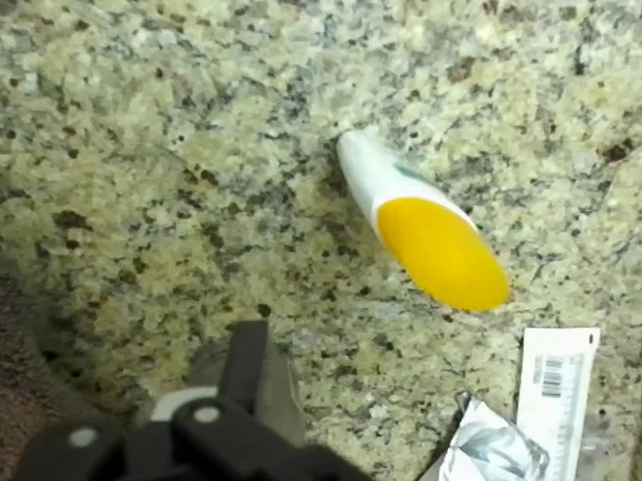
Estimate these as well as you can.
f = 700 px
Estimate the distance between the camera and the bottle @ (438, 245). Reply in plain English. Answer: The camera is 19.4 centimeters from the bottle @ (438, 245).
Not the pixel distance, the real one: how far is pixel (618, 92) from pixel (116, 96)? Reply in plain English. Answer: 20.7 centimeters or so.
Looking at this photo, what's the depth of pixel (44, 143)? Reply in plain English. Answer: It's 27.9 centimeters away.
